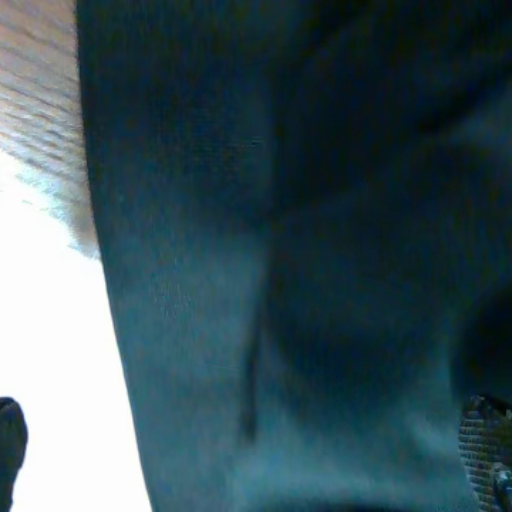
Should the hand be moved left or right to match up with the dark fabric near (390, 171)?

From what I can see, right.

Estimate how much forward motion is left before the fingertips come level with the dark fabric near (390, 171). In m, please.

0.051 m along the approach axis.

